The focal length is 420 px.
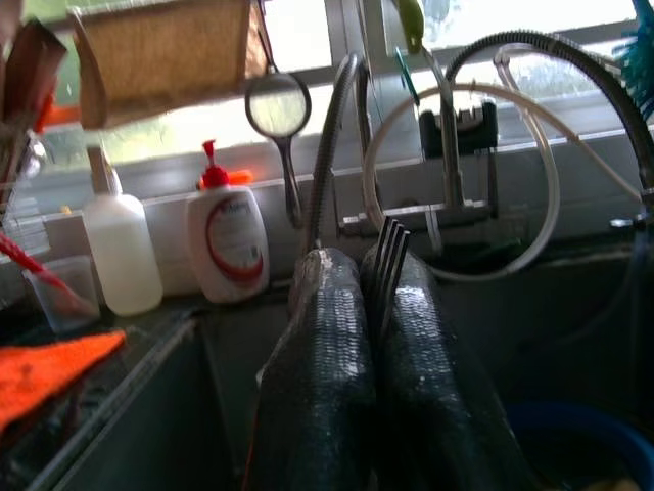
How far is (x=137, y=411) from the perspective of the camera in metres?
0.319

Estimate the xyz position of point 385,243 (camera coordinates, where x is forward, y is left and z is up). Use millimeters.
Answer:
(80, -11, 0)

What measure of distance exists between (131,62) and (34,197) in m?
0.211

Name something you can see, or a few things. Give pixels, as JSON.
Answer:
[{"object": "metal fork", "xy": [387, 254]}]

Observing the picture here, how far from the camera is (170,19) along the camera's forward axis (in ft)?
1.566

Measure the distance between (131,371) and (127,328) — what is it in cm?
11.7

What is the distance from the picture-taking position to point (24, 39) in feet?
1.418

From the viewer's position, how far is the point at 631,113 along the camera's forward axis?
0.314 meters

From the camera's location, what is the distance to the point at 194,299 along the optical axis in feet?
1.675

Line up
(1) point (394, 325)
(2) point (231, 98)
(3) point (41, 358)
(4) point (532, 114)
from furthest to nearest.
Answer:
(2) point (231, 98), (4) point (532, 114), (3) point (41, 358), (1) point (394, 325)

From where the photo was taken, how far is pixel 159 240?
521 mm

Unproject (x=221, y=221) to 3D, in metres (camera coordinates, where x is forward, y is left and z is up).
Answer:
(0.461, 0.123, 0.024)

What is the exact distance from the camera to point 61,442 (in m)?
0.261

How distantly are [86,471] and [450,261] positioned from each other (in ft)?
1.280

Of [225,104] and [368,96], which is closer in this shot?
[368,96]

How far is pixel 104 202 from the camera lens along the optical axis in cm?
46.7

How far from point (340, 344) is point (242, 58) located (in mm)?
499

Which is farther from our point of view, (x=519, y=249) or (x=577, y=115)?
(x=577, y=115)
